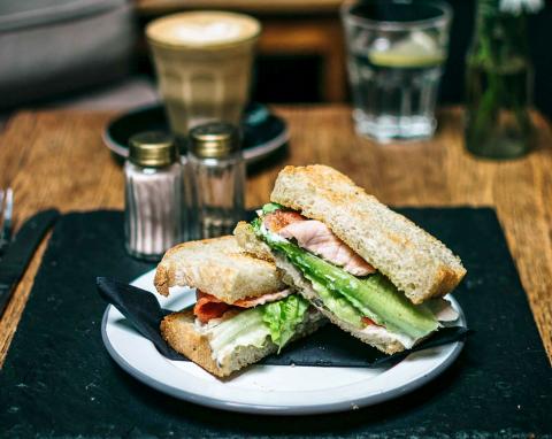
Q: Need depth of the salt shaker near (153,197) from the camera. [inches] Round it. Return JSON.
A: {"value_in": 37}
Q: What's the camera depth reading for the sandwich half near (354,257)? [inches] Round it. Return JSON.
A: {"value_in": 31}
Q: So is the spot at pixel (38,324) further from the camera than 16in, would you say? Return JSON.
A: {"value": true}
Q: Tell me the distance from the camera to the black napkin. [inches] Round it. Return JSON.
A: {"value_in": 30}
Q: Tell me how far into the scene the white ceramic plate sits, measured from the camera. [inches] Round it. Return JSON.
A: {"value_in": 30}
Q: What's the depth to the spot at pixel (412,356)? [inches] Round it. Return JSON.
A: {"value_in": 29}
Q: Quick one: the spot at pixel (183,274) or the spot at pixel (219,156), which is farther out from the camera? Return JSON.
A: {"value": "spot at pixel (219,156)"}
